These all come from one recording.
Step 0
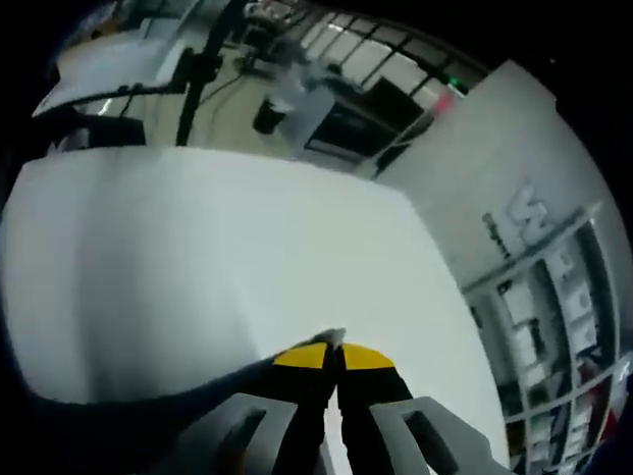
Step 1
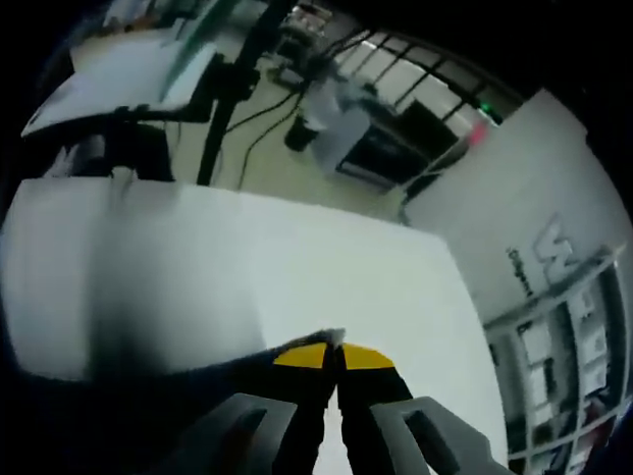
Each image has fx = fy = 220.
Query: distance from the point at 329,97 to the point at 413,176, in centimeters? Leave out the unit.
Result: 123.0
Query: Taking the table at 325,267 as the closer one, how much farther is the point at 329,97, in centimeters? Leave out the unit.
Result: 146.3
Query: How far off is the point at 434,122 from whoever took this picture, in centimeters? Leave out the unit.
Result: 245.1
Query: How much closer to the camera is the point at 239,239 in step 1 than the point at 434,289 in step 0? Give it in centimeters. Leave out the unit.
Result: 25.6
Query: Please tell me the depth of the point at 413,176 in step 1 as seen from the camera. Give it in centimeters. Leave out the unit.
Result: 216.2
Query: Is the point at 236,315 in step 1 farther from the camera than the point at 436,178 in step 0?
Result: nope
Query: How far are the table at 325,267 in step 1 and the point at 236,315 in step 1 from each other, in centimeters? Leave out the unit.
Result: 14.8
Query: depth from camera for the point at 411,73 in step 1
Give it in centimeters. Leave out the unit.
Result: 287.1
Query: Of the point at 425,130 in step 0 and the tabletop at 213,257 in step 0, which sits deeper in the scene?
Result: point at 425,130 in step 0
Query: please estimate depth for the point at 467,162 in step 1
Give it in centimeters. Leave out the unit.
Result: 177.8
